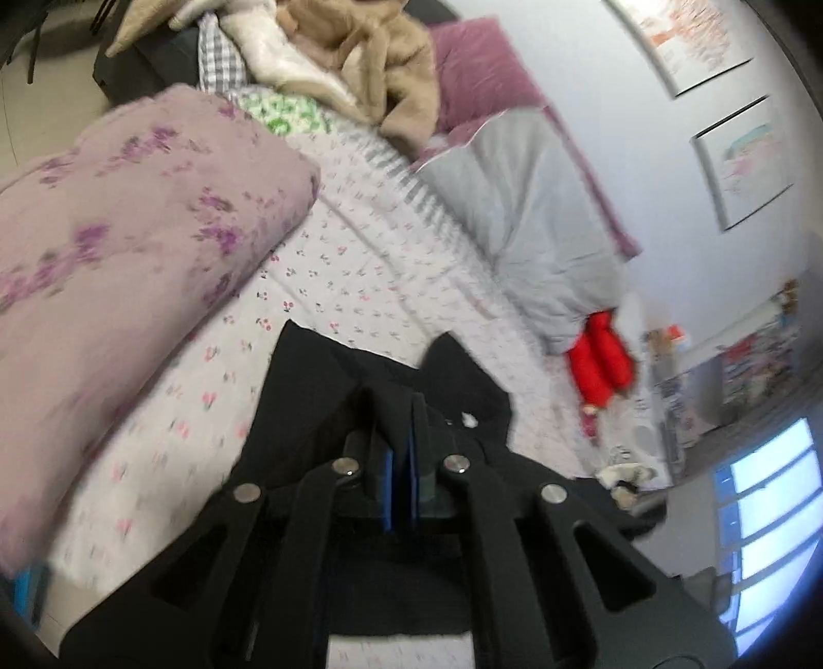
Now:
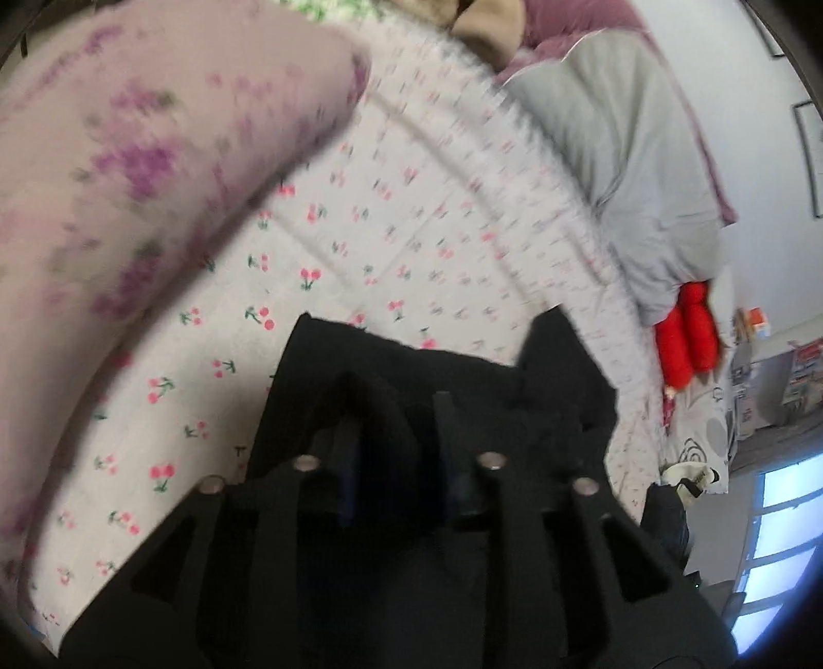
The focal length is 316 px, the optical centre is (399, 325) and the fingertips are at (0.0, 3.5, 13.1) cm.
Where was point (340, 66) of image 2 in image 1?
[305, 184]
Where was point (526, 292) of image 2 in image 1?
[423, 323]
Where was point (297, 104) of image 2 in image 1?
[284, 211]
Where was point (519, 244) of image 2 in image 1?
[416, 292]
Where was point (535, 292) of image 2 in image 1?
[430, 323]
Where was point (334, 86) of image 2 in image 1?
[302, 198]
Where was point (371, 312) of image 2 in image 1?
[320, 328]
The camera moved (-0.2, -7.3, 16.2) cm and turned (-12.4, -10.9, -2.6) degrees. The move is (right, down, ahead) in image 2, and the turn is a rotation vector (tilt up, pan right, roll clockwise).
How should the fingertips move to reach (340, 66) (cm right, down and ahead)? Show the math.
Same point in image 1: (305, 184)
Lens distortion: too large to triangulate
Depth by eye ≈ 16.1 cm
Right of the camera ≈ -4.0 cm
Down from the camera ≈ -17.9 cm
Offset = (right, down, depth) − fingertips = (-4.0, -17.9, 16.1) − (0.0, 3.5, 13.1) = (-4.0, -21.4, 3.0) cm
Between the fingers? no
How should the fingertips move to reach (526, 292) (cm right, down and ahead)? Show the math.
Same point in image 1: (423, 323)
Lens distortion: too large to triangulate
Depth by eye ≈ 32.8 cm
Right of the camera ≈ 14.1 cm
Down from the camera ≈ -3.6 cm
Offset = (right, down, depth) − fingertips = (14.1, -3.6, 32.8) − (0.0, 3.5, 13.1) = (14.1, -7.1, 19.7) cm
Between the fingers? no
